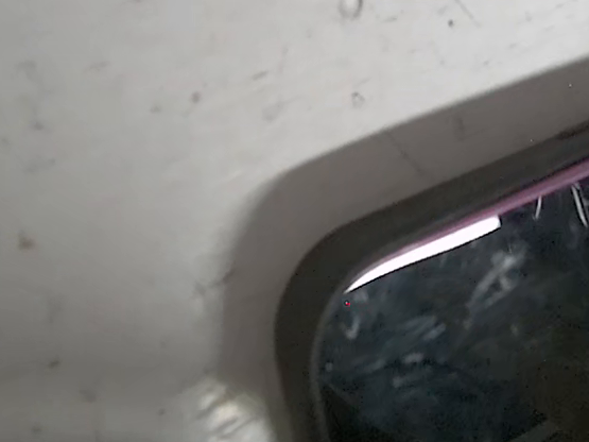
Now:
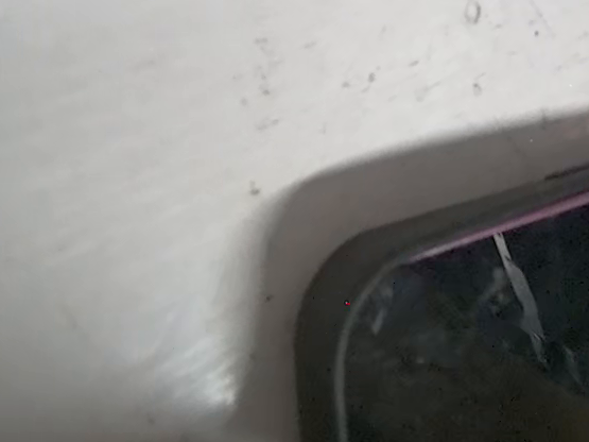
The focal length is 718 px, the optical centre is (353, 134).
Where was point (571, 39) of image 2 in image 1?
[506, 26]
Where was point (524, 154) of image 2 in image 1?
[432, 171]
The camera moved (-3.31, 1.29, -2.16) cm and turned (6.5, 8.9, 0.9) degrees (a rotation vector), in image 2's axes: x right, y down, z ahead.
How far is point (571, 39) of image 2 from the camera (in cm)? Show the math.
In image 1: (506, 26)
Lens distortion: small, but non-square pixels can throw off triangulation
Depth ≈ 12.7 cm
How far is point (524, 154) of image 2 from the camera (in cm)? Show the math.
In image 1: (432, 171)
Lens distortion: small
With the camera's turn undone = (432, 171) rotated by (-6.5, -8.9, -0.9) degrees = (322, 253)
Shift in x = 322 − 524 = -202 px
Pixels from centre = 322 − 353 = -31 px
Depth = (focal length × move right − pixels from centre × move ahead) ÷ shift = (718 × (-3.31) − (-31) × (-2.16)) ÷ (-202) = (-2376.58 − 66.96) ÷ (-202) = -2443.54 ÷ (-202) = 12.1 cm
